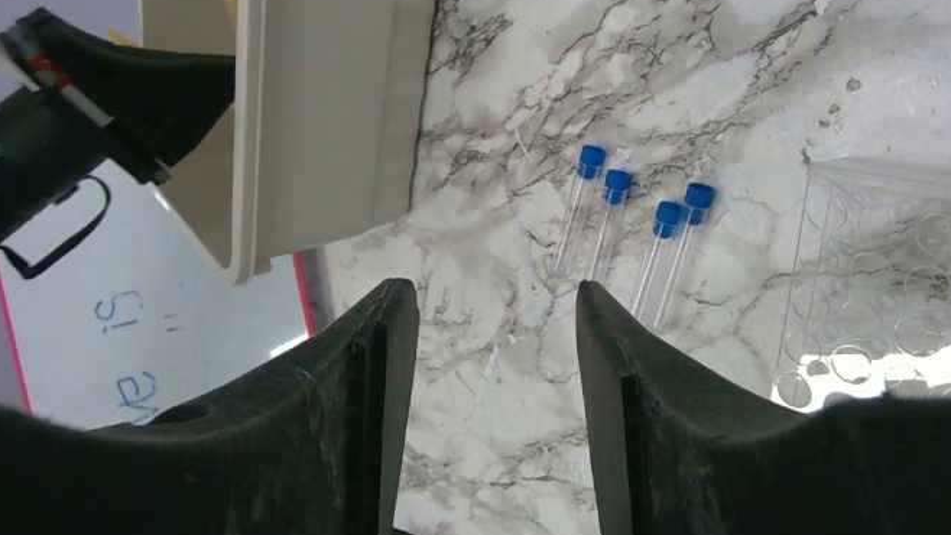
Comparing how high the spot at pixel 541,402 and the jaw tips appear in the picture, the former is lower.
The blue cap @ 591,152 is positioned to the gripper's right.
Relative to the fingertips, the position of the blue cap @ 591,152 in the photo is higher.
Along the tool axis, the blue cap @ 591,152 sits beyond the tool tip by 17 centimetres.
